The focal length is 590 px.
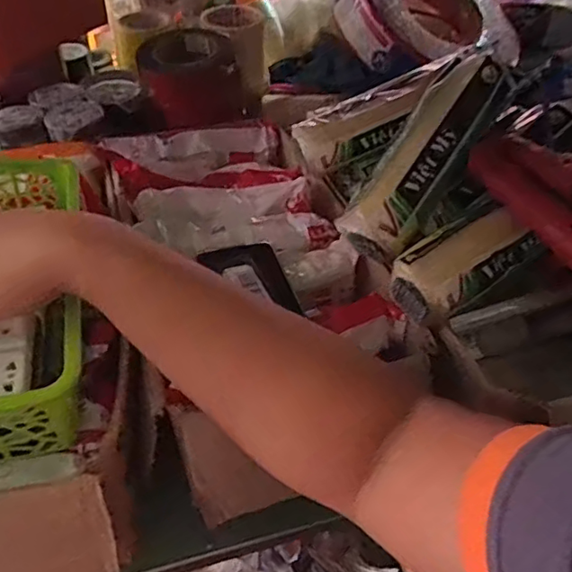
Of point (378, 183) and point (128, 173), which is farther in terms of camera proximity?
point (128, 173)

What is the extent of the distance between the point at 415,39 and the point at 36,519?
2.593 ft

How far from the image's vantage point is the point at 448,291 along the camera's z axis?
0.47 meters

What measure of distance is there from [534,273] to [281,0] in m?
0.73

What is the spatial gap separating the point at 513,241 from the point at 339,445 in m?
0.23

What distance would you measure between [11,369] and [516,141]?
45.5 cm

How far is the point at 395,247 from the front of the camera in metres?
0.52

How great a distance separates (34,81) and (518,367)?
2.260 feet

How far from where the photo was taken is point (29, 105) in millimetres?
739

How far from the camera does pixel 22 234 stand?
34.6 centimetres

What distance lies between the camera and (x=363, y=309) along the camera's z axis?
532mm

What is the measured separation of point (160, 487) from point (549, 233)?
375mm

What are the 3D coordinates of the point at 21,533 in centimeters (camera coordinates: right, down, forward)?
(-18.2, 17.0, 40.6)

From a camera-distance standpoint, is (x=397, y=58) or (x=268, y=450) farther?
(x=397, y=58)

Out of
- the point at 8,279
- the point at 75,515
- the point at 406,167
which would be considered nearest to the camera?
the point at 8,279

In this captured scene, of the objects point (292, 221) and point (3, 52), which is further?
point (3, 52)

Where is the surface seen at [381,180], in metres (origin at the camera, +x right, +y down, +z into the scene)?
(0.084, -0.093, 0.520)

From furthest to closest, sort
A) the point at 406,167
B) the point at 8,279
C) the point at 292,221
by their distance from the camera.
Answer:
the point at 292,221 > the point at 406,167 > the point at 8,279

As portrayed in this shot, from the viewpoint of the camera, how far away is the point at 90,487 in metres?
0.39

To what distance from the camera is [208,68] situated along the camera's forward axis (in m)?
0.75

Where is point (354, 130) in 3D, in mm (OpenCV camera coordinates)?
(69, -155, 593)

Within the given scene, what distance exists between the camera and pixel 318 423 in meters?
0.36

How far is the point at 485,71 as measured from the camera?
533 mm
